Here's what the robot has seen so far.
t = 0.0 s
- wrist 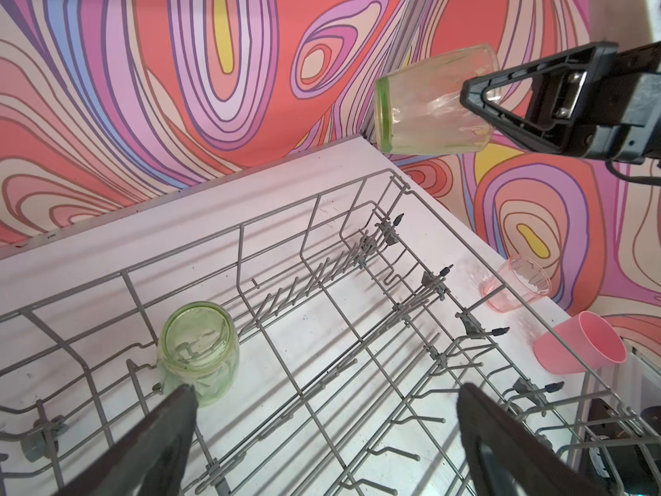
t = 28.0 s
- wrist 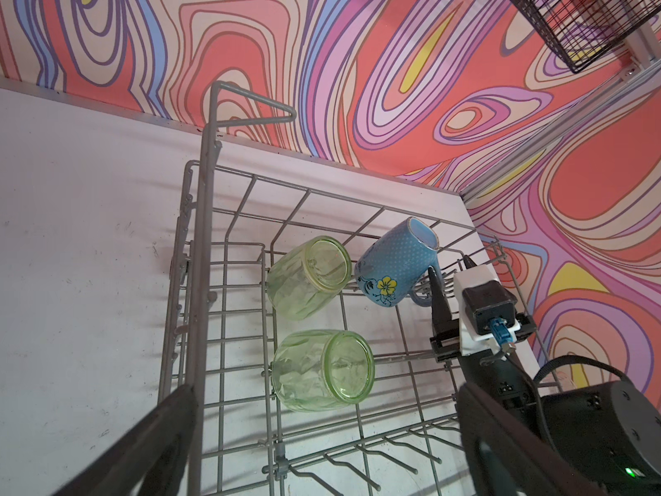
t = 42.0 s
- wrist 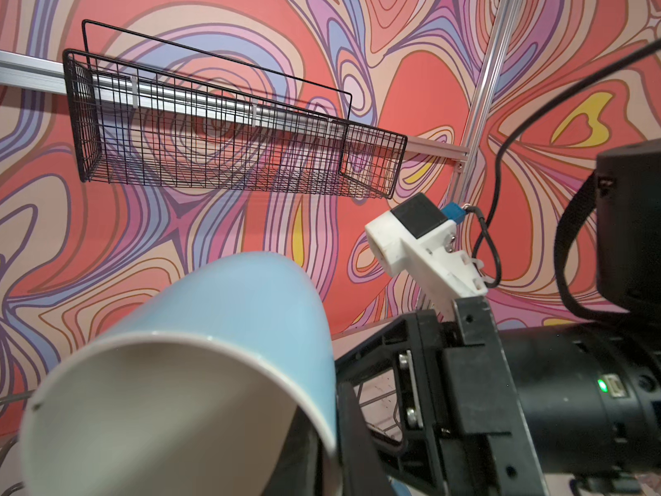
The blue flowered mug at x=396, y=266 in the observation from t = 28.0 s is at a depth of 35.2cm.
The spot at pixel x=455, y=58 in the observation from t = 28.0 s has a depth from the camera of 51.0cm.
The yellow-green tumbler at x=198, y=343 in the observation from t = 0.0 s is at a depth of 25.4cm.
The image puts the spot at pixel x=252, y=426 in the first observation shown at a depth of 33.3cm.
